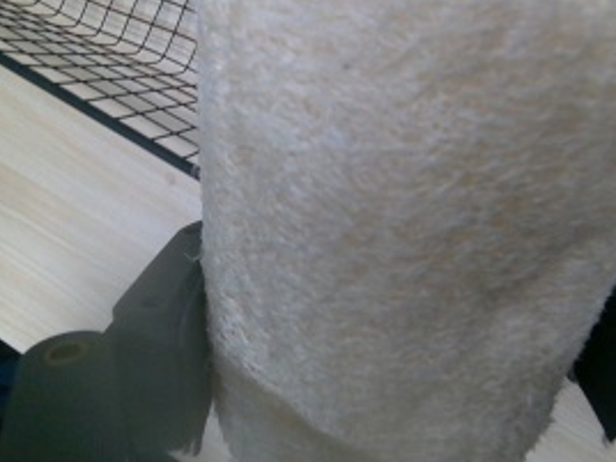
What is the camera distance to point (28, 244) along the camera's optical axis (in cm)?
30.1

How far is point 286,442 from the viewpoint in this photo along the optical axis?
75 mm

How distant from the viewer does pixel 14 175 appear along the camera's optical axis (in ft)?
0.96

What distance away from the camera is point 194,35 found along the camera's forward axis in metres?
0.24

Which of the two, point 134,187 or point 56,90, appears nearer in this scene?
point 56,90

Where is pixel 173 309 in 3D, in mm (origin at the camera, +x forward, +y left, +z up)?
(73, 19, -11)

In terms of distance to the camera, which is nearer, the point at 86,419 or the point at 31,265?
the point at 86,419

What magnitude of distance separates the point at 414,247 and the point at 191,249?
1.85 inches

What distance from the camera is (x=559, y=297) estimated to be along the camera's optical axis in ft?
0.19

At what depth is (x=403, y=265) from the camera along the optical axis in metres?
0.06

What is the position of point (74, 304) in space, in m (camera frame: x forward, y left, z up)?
(0.298, 0.134, -0.042)

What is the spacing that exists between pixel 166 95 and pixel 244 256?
0.21 metres

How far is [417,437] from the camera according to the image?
7.0 centimetres

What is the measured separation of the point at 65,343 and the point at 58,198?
0.24 m

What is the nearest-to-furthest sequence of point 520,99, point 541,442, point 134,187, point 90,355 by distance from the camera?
1. point 520,99
2. point 90,355
3. point 541,442
4. point 134,187

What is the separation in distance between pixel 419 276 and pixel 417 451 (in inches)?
1.23

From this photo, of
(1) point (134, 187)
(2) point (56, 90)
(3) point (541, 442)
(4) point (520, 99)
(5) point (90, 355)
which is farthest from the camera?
(1) point (134, 187)

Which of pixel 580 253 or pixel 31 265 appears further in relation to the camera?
pixel 31 265

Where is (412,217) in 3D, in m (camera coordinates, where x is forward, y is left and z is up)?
(0.051, -0.011, 0.001)

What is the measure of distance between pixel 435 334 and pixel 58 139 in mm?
270

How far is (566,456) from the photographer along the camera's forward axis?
0.723ft

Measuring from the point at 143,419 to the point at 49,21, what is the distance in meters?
0.26

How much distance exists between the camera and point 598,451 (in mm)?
214
